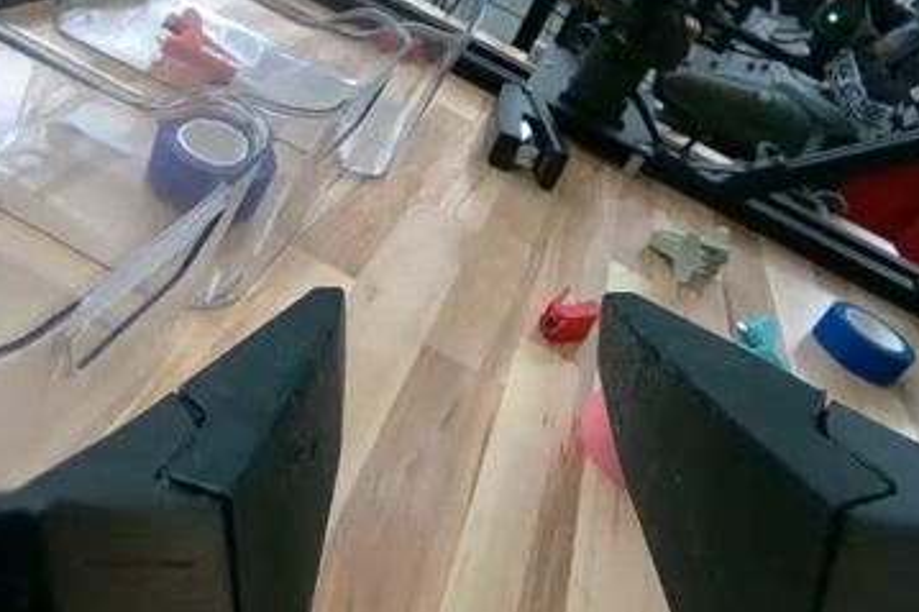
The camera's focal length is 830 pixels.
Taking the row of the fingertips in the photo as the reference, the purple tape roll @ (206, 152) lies above it.
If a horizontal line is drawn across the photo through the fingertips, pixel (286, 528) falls below it.
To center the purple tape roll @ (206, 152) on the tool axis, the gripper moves 109 millimeters to the left and 64 millimeters down.
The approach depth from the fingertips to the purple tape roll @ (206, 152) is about 300 millimeters.
